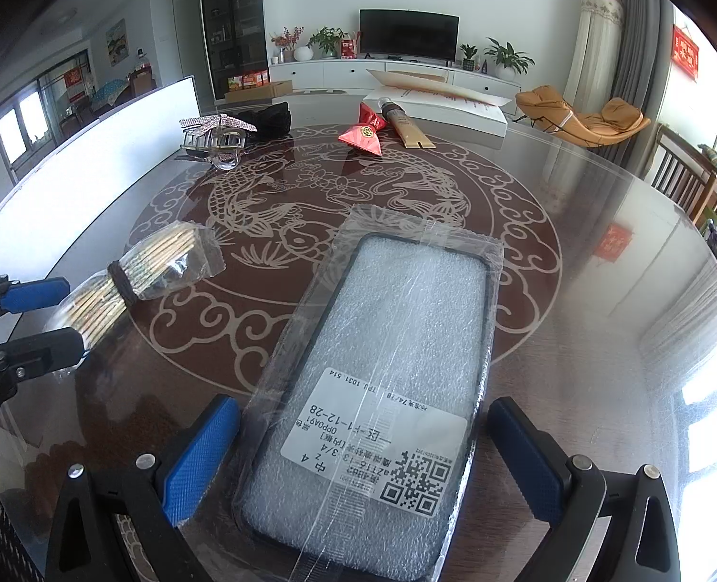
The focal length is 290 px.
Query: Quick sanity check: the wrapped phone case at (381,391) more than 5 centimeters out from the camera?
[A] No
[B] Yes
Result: [B]
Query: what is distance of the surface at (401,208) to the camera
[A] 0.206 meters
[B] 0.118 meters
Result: [A]
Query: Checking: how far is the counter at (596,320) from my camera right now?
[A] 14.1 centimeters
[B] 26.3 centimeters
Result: [A]
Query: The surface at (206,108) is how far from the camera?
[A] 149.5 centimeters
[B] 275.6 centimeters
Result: [B]
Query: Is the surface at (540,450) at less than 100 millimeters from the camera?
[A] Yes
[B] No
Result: [A]
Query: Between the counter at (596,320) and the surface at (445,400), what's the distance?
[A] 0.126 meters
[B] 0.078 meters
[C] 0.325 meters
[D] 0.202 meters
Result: [A]
